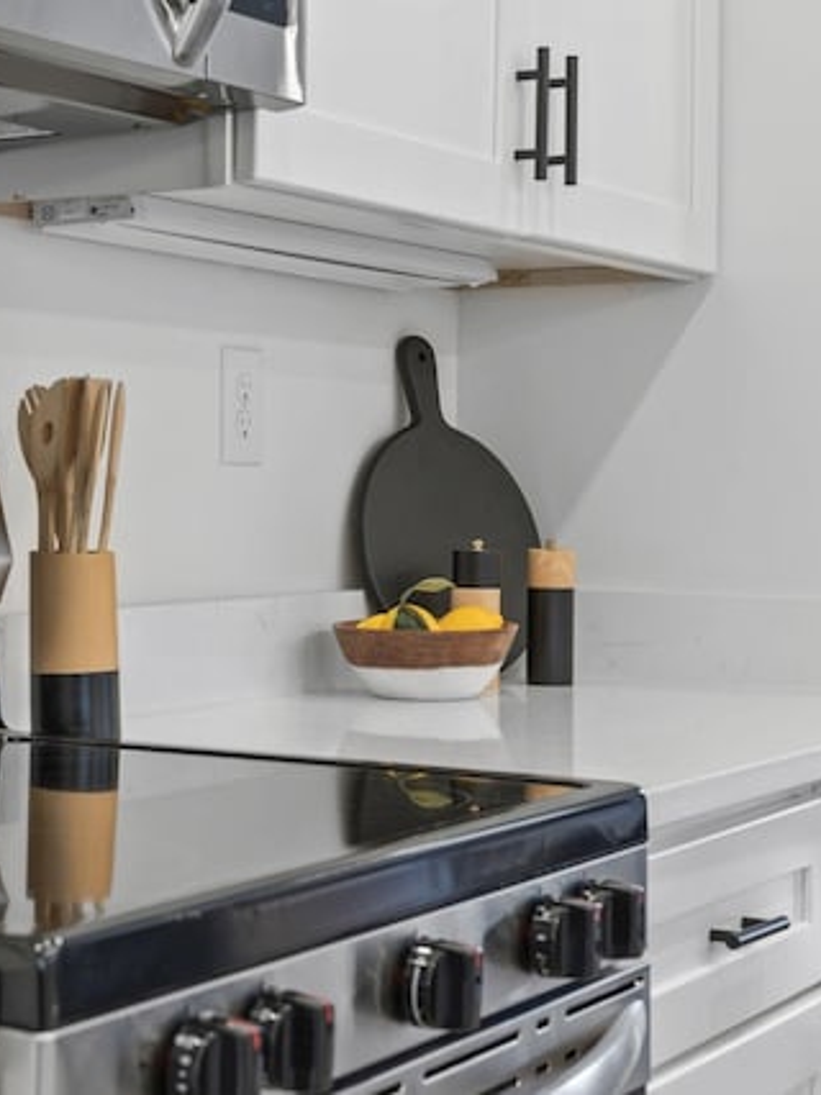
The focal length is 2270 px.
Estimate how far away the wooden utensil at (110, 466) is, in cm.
193.1
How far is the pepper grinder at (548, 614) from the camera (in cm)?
261.5
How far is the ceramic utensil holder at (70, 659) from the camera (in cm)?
188.9
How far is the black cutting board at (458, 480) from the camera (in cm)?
272.5
